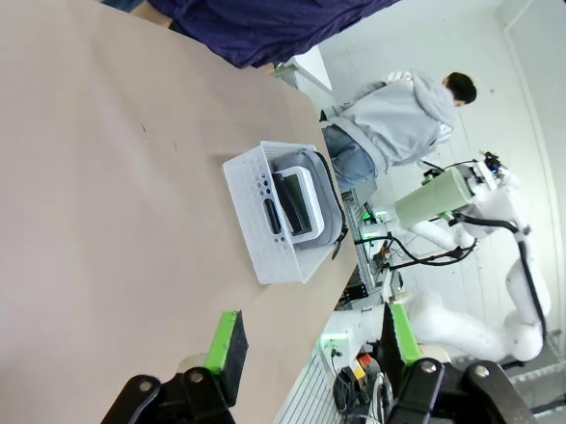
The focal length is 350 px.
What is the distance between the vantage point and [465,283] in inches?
114.67

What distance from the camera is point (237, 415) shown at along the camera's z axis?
1.262 ft

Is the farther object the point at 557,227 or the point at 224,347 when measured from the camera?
the point at 557,227

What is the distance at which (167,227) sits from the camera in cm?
37.4

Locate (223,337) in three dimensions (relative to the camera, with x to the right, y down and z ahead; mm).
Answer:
(-21, 44, 116)

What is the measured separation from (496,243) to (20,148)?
10.902ft

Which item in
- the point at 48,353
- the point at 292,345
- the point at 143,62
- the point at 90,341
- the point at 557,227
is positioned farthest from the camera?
the point at 557,227

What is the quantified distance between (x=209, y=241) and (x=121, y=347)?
0.631 ft

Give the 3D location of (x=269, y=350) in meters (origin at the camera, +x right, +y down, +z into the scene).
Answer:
(-0.021, 0.209, 0.501)

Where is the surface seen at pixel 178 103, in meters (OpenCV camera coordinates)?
(-0.141, -0.147, 0.443)

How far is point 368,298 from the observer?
2001mm

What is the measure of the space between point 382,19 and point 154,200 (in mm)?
3119

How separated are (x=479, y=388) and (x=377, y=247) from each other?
222.6 centimetres

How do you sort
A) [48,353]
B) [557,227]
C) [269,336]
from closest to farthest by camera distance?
1. [48,353]
2. [269,336]
3. [557,227]

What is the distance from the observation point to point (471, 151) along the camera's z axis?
2.764 metres

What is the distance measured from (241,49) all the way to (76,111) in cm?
40.7

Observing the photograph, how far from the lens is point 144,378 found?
0.094 meters

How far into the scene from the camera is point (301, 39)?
2.001 feet

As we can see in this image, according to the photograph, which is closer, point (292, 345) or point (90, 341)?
point (90, 341)

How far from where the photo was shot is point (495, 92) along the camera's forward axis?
8.476 feet

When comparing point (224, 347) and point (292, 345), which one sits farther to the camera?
point (292, 345)

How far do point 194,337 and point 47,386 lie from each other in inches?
7.35

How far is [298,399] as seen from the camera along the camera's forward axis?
0.820 m
